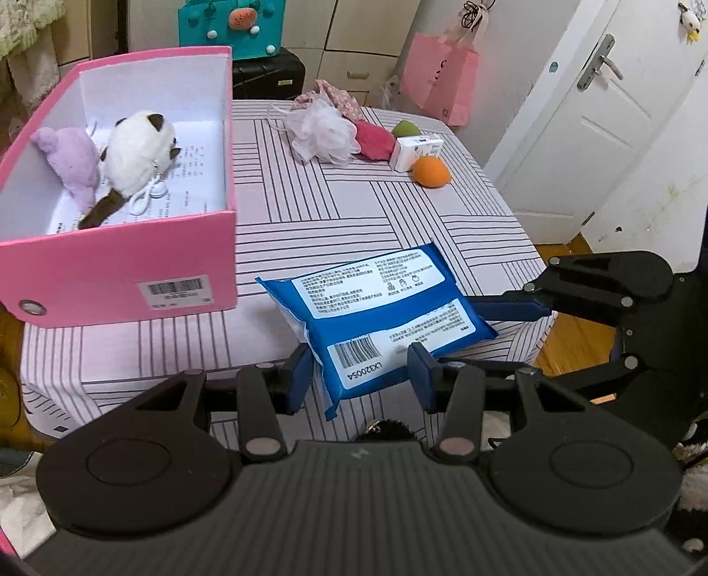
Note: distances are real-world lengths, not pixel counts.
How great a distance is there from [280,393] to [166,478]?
5.9cm

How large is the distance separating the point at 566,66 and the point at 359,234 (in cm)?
85.1

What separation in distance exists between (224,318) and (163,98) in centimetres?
29.8

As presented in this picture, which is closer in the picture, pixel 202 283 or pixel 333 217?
pixel 202 283

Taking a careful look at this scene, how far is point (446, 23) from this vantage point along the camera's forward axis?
0.910 meters

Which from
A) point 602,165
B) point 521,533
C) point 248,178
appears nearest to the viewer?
point 521,533

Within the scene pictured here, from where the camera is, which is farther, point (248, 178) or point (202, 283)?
point (248, 178)

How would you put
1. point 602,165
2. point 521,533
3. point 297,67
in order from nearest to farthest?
1. point 521,533
2. point 297,67
3. point 602,165

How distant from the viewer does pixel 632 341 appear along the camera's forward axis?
0.395 feet

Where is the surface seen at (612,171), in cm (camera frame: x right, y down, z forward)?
(116.8, -47.3, 113.2)

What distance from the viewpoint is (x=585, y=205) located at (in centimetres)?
132.7

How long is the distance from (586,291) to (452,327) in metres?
0.083

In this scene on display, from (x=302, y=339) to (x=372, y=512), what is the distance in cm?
12.4

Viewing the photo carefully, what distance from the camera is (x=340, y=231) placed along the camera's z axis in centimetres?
32.9

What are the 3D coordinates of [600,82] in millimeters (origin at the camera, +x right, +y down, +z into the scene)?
(773, -610, 703)

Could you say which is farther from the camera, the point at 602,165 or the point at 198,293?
the point at 602,165

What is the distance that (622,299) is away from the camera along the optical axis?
139 mm

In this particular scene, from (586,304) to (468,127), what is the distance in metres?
0.983

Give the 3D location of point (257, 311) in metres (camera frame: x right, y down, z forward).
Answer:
(-0.080, 0.029, 0.255)

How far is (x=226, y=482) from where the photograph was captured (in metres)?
0.047

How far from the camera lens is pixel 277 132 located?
15.69 inches

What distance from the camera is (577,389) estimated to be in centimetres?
12.0

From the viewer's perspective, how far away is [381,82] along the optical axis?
4.152 feet
